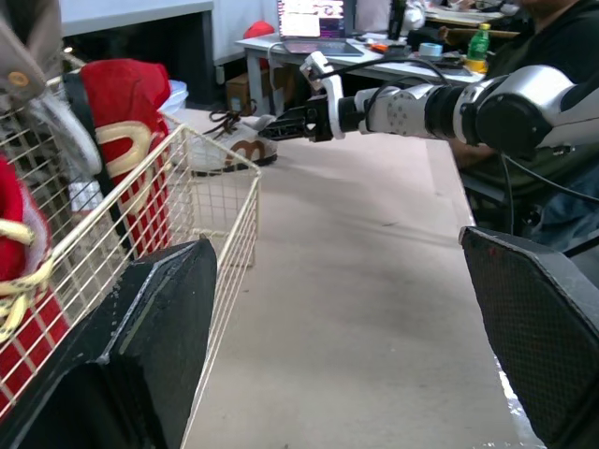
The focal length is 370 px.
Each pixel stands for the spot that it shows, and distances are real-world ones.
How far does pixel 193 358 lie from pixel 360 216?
405mm

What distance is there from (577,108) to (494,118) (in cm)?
6.4

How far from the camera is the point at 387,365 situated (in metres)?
0.294

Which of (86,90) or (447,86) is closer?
(86,90)

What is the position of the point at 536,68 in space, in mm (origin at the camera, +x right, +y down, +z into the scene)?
(216, -139, 334)

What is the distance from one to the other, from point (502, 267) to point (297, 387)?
0.751 feet

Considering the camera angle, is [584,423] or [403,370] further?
[403,370]

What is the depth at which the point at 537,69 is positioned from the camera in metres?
0.333

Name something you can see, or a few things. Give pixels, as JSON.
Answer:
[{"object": "person", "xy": [562, 36]}]

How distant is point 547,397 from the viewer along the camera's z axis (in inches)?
2.64

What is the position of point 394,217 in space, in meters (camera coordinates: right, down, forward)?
(0.119, -0.004, 0.472)

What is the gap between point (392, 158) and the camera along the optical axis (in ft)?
1.988

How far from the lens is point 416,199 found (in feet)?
1.674

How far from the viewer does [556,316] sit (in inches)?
2.52

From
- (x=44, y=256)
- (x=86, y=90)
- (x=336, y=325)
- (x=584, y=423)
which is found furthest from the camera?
(x=336, y=325)

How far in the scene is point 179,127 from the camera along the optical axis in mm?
292

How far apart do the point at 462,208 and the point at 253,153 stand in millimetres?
300

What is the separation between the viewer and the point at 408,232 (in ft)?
1.467
